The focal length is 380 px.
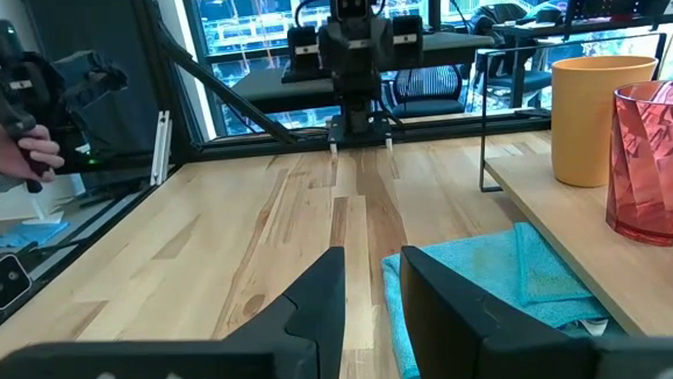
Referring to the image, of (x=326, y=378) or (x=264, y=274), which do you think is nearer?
(x=326, y=378)

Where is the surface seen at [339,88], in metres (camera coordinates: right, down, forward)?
(0.007, -0.189, 0.715)

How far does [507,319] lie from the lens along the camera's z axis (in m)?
0.064

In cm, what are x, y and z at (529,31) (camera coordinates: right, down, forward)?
(125.6, -102.6, 243.6)

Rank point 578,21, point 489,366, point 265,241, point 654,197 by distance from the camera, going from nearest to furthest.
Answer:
point 489,366
point 654,197
point 265,241
point 578,21

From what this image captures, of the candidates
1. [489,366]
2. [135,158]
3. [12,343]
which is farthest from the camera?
[135,158]

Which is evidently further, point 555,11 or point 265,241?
point 555,11

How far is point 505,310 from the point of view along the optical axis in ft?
0.220

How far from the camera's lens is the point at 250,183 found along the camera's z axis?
646 mm

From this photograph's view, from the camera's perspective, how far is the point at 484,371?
5.6cm

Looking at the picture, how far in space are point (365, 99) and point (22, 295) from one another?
23.04 inches

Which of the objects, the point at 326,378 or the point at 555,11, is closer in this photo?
the point at 326,378

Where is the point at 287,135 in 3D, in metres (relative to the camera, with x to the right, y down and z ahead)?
(-0.099, -0.110, 0.773)

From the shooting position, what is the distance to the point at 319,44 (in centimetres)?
55.1

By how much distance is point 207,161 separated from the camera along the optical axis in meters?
0.785

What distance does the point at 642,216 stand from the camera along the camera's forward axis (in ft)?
0.982

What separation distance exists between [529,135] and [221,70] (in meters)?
3.642

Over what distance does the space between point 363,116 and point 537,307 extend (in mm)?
528

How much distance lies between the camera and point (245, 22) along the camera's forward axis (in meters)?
3.633

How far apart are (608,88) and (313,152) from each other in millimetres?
507

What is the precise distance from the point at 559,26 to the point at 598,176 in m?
2.351

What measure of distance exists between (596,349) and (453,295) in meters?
0.038

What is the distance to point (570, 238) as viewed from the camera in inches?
12.53
